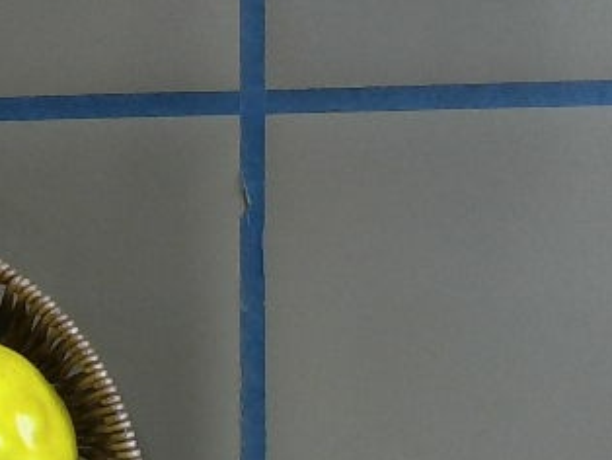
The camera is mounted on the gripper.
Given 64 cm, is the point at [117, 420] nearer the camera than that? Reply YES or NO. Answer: YES
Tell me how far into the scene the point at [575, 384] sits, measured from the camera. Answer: about 36 cm
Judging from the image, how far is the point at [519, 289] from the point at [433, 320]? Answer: about 4 cm
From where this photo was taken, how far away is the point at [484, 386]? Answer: about 36 cm
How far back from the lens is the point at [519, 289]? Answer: about 36 cm
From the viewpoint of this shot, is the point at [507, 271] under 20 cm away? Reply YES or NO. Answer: NO
